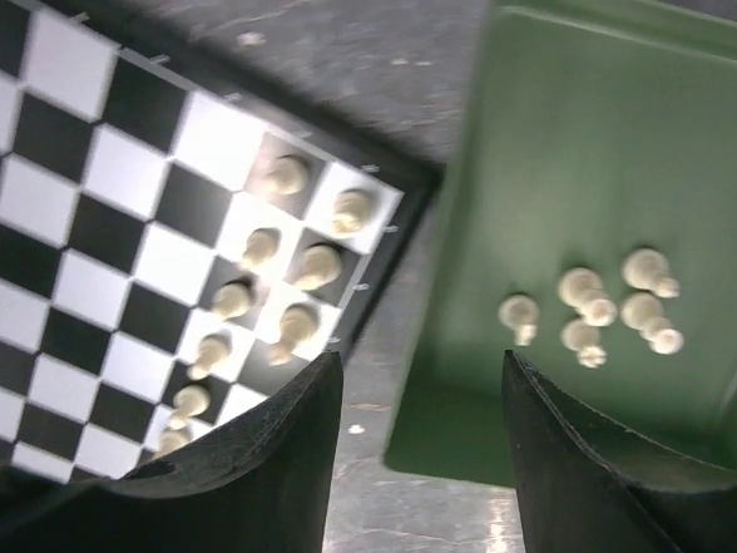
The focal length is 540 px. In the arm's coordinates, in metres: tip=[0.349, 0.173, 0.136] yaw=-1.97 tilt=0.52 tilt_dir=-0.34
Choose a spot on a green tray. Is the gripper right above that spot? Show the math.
Green tray: pixel (717, 141)
Going straight down, the gripper lands at: (431, 252)
Error right in the image: about 0.128 m
Error up in the image: about 0.051 m
Image right, in the arm's axes = (cos(yaw), sin(yaw)) = (cos(-1.97), sin(-1.97)) = (-0.389, -0.921)
Image up, in the arm's axes = (-sin(yaw), cos(yaw)) = (0.921, -0.389)
Move = error right * image right + error up * image up = 0.128 * (-0.389, -0.921) + 0.051 * (0.921, -0.389) = (-0.003, -0.138) m
Goal = tip + move = (0.349, 0.173) + (-0.003, -0.138) = (0.346, 0.035) m
Distance to move = sqrt((-0.003)^2 + (-0.138)^2) = 0.138 m
Lined up (within 0.02 m)? 0.138 >= 0.02, so no
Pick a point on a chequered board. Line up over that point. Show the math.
Chequered board: pixel (78, 176)
Going straight down, the gripper lands at: (431, 252)
Error right in the image: about -0.155 m
Error up in the image: about 0.039 m
Image right, in the arm's axes = (cos(yaw), sin(yaw)) = (cos(-1.97), sin(-1.97)) = (-0.389, -0.921)
Image up, in the arm's axes = (-sin(yaw), cos(yaw)) = (0.921, -0.389)
Move = error right * image right + error up * image up = -0.155 * (-0.389, -0.921) + 0.039 * (0.921, -0.389) = (0.096, 0.128) m
Goal = tip + move = (0.349, 0.173) + (0.096, 0.128) = (0.445, 0.301) m
Distance to move = sqrt(0.096^2 + 0.128^2) = 0.160 m
Lined up before the move (within 0.02 m)? 0.160 >= 0.02, so no
